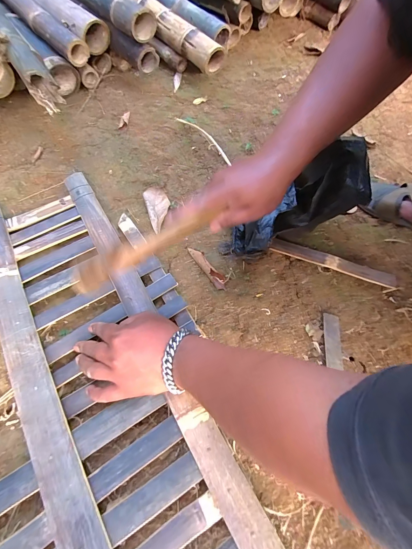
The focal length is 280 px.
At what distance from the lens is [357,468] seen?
154mm

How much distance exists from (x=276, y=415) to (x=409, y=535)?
0.070 m

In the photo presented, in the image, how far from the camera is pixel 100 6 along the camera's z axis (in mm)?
608

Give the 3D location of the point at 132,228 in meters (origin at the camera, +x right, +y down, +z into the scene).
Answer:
(-0.134, -0.087, 0.481)

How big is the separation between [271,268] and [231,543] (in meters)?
0.346

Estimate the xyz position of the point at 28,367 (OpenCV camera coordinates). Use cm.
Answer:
(-23.6, 11.8, 36.6)

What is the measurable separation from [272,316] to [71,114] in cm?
70.3

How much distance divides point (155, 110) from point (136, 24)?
0.644 ft

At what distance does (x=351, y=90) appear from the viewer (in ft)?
1.020

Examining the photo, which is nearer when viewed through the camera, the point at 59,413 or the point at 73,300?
the point at 59,413

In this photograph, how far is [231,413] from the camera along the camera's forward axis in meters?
0.235

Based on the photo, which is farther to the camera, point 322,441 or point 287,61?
point 287,61

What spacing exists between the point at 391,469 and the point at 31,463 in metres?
0.367

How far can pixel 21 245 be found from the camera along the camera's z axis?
17.54 inches

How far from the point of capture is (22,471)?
0.337 m

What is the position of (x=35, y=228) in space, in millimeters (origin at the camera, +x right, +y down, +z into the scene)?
(-307, -86, 467)

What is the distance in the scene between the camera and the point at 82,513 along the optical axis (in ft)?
1.059

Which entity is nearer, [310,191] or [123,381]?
[123,381]

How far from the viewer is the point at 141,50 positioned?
0.624 m

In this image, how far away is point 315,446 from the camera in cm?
17.0

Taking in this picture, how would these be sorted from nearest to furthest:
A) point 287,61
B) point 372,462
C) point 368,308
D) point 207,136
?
point 372,462
point 368,308
point 207,136
point 287,61

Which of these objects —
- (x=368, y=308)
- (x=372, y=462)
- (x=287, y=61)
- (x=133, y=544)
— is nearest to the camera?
(x=372, y=462)

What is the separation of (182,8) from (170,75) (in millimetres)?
191
